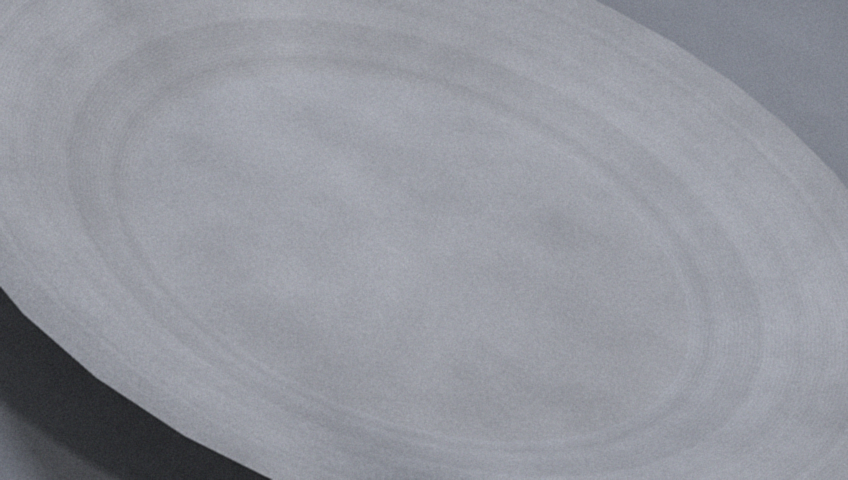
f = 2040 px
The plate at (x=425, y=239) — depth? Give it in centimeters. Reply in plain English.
The depth is 43.6 cm.
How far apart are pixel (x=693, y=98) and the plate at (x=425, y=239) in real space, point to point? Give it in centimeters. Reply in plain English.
Around 9.5 cm, point to point.
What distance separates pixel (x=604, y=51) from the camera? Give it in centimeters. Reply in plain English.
Close to 50.4 cm.
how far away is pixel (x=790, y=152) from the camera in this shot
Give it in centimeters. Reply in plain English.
That's 48.4 cm.
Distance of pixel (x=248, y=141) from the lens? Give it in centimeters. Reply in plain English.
Close to 44.5 cm.
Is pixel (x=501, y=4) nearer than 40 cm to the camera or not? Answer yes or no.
no
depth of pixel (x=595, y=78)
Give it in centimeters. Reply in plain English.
Approximately 49.8 cm.
